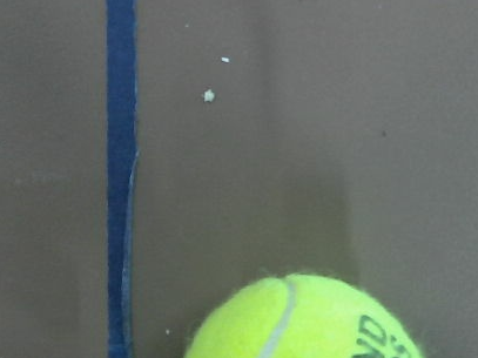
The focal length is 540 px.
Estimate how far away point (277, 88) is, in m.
0.180
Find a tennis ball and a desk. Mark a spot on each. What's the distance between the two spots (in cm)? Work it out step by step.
Tennis ball: at (301, 337), depth ≈ 13.1 cm
Desk: at (437, 125), depth ≈ 18.2 cm
Offset in the image plane ≈ 7.0 cm
Depth offset = 18.2 − 13.1 = 5.1 cm
Total distance = √(offset in the image plane² + depth offset²) = √(7.0² + 5.1²) = 8.7 cm
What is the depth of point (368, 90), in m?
0.181
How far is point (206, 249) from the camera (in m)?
0.180
